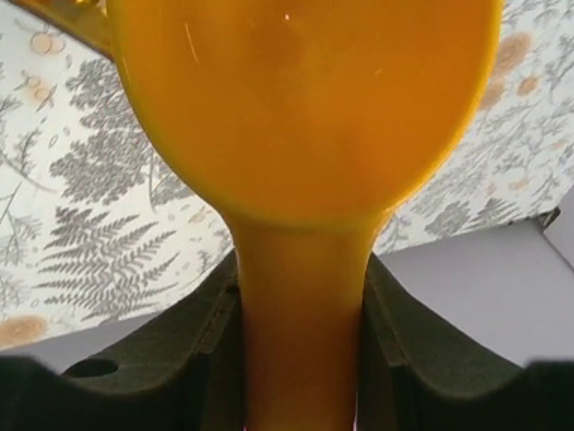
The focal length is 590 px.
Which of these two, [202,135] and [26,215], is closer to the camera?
[202,135]

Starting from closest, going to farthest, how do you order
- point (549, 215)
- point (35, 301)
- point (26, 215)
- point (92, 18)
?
1. point (92, 18)
2. point (26, 215)
3. point (35, 301)
4. point (549, 215)

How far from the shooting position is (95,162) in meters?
0.341

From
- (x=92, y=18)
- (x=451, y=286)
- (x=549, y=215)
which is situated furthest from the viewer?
(x=549, y=215)

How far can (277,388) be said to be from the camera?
0.105 metres

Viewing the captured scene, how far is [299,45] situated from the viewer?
8.8 centimetres

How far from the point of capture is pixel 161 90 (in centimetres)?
8.9

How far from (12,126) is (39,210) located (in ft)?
0.230

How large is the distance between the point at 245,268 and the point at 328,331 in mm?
18

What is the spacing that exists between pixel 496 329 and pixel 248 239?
599 mm

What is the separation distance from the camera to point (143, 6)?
8.5 cm

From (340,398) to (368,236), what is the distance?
3.1cm

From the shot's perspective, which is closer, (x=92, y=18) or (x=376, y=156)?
(x=376, y=156)

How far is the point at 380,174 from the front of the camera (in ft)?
0.301

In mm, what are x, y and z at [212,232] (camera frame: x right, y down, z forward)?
(-55, 12, 444)

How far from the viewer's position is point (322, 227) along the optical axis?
0.093 m

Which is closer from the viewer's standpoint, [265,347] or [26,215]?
[265,347]

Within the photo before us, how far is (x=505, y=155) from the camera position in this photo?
53.8cm

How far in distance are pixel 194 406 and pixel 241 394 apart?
0.139 feet

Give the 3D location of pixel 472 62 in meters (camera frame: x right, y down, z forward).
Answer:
(0.029, -0.024, 0.088)

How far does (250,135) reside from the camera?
0.297 feet

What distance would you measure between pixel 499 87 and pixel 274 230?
15.85 inches

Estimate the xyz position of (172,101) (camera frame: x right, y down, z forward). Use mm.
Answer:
(-17, -17, 89)
